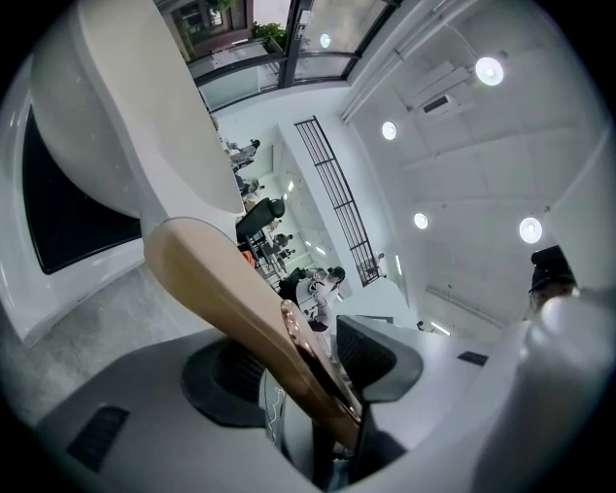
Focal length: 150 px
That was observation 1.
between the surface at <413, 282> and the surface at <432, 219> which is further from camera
The surface at <413, 282>.
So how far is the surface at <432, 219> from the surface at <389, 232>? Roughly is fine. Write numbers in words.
One hundred fifty-eight centimetres.
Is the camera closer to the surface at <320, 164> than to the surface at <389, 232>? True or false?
True.
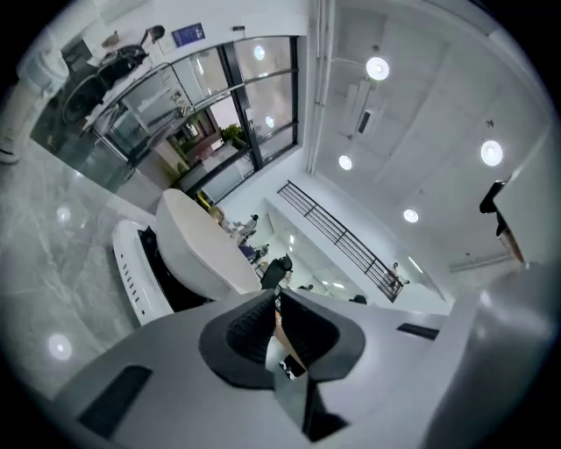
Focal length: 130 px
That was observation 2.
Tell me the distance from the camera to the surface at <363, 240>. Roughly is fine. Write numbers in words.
Four hundred twenty-three centimetres.
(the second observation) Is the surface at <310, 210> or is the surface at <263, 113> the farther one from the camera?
The surface at <310, 210>.
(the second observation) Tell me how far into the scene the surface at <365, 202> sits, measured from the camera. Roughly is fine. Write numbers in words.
Four hundred seventy centimetres.
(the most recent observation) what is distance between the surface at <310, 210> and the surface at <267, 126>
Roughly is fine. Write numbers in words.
Three hundred twenty-four centimetres.
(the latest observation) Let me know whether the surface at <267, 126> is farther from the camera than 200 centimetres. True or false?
True.
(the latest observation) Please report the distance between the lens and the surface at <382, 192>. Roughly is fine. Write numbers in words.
Three hundred ninety-two centimetres.
